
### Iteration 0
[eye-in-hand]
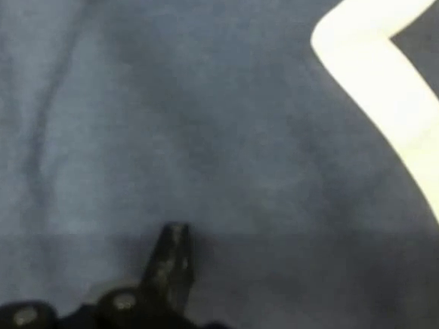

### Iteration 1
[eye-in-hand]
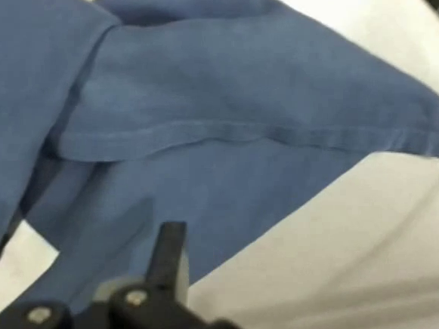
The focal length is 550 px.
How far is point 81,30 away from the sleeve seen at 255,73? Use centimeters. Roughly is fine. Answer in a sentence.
A straight line from point 81,30 to the sleeve seen at 255,73 would be 9 cm long.
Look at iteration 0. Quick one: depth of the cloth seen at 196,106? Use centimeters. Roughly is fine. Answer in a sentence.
From where the picture was taken, the cloth seen at 196,106 is about 14 cm away.
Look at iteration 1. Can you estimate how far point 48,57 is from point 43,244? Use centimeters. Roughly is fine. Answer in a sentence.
The vector from point 43,244 to point 48,57 has a length of 10 cm.
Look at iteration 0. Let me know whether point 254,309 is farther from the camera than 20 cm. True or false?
false
